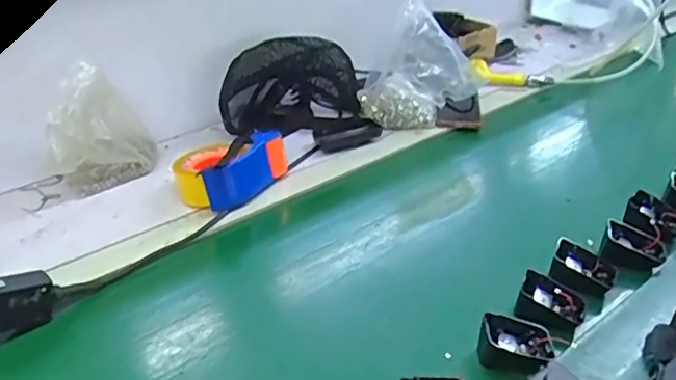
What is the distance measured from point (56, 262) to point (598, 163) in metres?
0.91

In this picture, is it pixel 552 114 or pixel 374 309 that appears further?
pixel 552 114

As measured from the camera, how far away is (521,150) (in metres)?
1.20

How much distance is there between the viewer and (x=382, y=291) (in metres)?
0.80

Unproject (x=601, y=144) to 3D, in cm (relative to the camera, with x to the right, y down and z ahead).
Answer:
(47.2, -8.1, 103.8)

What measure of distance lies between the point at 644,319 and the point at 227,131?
688 mm

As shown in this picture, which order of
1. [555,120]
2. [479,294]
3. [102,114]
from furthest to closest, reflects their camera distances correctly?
[555,120]
[479,294]
[102,114]

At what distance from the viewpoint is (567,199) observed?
1.17m

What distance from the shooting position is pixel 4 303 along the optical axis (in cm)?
58.0

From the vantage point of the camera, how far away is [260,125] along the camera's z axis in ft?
3.25

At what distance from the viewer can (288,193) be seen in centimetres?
80.8

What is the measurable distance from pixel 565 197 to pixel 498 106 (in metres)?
0.23

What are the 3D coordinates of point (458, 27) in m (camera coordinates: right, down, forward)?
(0.252, -0.341, 1.214)

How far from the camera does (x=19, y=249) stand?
725mm

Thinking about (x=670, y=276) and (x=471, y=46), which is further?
(x=471, y=46)

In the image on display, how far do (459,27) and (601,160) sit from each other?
1.304ft

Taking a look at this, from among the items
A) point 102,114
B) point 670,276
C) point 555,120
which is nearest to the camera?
point 670,276

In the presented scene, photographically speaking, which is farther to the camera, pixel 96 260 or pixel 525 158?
pixel 525 158

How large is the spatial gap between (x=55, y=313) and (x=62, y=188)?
10.79 inches

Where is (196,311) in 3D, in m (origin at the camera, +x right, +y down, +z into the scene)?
(-0.155, 0.134, 0.634)

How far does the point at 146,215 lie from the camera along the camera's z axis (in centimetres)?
77.4

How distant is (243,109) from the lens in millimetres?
975

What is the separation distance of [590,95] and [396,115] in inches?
15.61
